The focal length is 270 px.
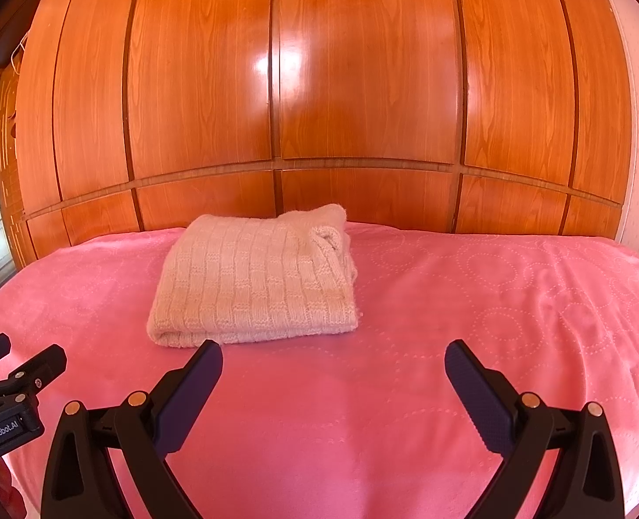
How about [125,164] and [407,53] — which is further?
[125,164]

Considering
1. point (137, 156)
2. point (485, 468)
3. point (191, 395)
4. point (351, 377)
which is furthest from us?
point (137, 156)

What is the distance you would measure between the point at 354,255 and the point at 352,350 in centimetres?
20.8

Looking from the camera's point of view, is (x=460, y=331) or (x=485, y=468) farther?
(x=460, y=331)

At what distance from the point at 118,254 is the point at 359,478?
652mm

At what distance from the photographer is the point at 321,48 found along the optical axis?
40.6cm

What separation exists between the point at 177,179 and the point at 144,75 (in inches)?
10.92

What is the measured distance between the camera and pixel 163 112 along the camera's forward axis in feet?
1.494

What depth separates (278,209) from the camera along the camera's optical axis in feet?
1.886

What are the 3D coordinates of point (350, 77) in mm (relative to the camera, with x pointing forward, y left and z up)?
(436, -57, 355)

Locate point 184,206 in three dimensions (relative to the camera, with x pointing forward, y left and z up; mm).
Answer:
(568, 318, 125)

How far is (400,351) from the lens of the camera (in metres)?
0.282

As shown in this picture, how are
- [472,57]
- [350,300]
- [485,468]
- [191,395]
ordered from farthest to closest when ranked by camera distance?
[472,57] > [350,300] > [485,468] > [191,395]

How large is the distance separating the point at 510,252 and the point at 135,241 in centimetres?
85.8

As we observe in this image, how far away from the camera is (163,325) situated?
0.274 meters

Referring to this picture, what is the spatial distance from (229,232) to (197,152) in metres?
0.278

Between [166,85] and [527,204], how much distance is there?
0.915 m

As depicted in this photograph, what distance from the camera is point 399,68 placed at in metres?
0.419

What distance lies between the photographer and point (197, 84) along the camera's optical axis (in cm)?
43.3

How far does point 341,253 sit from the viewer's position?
0.342 meters

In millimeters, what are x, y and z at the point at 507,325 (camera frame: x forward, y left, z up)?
(293, -253, -88)

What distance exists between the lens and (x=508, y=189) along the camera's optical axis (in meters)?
0.528

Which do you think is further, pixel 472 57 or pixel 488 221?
pixel 488 221
